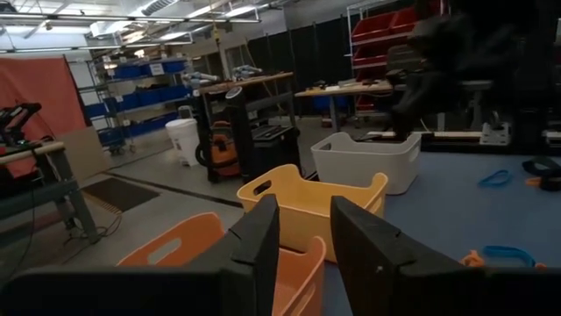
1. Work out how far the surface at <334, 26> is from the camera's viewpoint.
3.83m.
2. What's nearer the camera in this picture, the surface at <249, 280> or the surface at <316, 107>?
The surface at <249, 280>.
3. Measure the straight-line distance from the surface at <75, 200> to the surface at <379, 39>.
3.38m.
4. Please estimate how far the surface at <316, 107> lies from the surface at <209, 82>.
1.70m.
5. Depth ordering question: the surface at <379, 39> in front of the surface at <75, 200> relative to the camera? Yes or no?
No.
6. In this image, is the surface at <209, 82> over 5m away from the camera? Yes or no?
No.
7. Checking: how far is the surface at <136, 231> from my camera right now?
2.32m.
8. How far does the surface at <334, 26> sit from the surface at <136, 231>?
3.41m.
